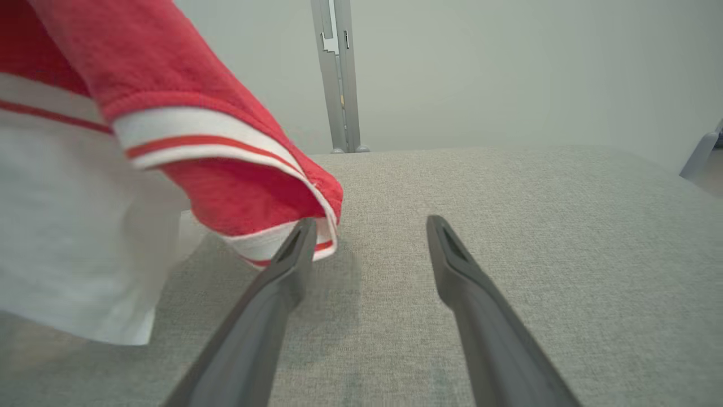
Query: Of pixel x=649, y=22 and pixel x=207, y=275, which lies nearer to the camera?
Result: Pixel x=207, y=275, I think.
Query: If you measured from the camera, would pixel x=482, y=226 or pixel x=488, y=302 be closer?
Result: Pretty sure it's pixel x=488, y=302.
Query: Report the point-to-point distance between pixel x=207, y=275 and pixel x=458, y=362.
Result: Estimated: 19.3 cm.
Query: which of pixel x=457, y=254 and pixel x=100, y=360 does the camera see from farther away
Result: Pixel x=100, y=360 lies farther out.
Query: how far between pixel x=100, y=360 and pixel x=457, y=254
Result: They're about 23.4 cm apart.
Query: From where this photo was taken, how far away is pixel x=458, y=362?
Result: 16.0 cm or so.
